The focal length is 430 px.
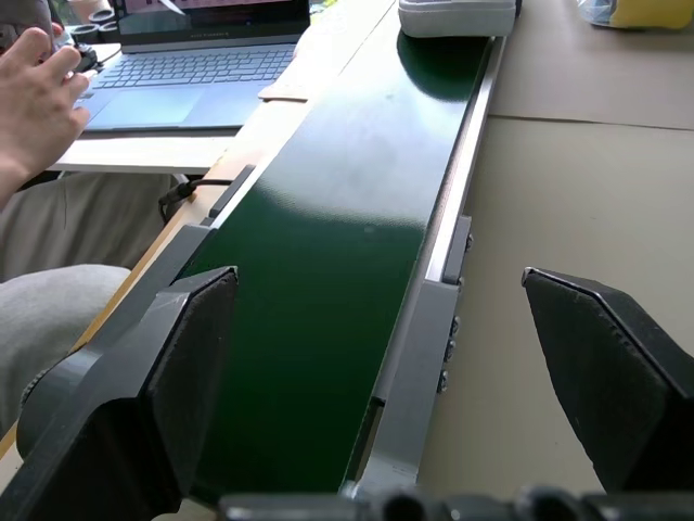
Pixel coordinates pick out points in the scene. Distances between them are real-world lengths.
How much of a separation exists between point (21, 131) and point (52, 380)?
329 millimetres

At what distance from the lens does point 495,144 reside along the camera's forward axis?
30.7 centimetres

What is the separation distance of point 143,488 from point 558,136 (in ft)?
1.090

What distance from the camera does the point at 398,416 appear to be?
0.113 metres

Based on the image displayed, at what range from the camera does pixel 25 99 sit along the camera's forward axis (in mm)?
354

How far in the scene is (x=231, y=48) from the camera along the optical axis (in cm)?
61.2

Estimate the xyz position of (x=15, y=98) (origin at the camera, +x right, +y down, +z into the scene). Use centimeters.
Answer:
(-27.6, -13.8, 35.0)

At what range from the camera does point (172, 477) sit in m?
0.066

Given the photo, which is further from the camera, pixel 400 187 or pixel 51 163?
pixel 51 163

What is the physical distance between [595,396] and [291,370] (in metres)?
0.082

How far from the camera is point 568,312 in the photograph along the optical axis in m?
0.086

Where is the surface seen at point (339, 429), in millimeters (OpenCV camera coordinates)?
(-2, 45, 116)

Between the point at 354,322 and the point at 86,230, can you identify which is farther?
the point at 86,230

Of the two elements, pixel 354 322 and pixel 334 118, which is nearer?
pixel 354 322

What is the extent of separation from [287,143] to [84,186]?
564 mm

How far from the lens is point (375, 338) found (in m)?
0.134

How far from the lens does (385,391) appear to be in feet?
0.400

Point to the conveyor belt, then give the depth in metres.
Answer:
(324,282), 0.151 metres
